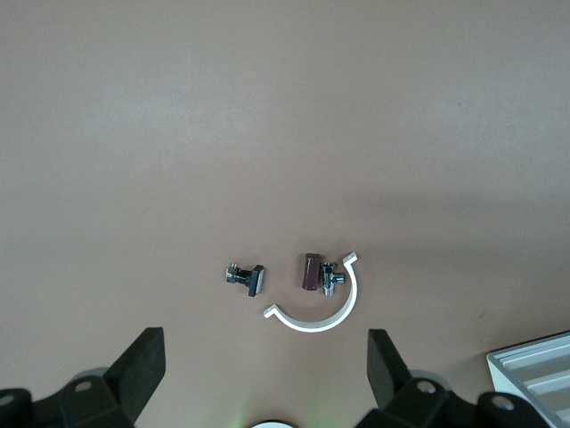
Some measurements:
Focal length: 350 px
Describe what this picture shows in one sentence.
A plain beige surface holds a few small parts, including a curved white piece and some dark pieces with metal fittings, with black gripper fingers at the bottom and part of a pale tray at the lower right.

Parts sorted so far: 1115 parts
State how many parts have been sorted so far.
1115 parts

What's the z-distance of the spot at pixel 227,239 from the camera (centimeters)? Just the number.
62.1

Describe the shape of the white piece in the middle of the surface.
It is a curved arc, like an open hook or a letter C.

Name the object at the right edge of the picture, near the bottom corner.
A pale tray or bin

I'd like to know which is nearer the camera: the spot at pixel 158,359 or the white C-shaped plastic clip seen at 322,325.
spot at pixel 158,359

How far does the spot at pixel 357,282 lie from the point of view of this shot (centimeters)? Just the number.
63.2

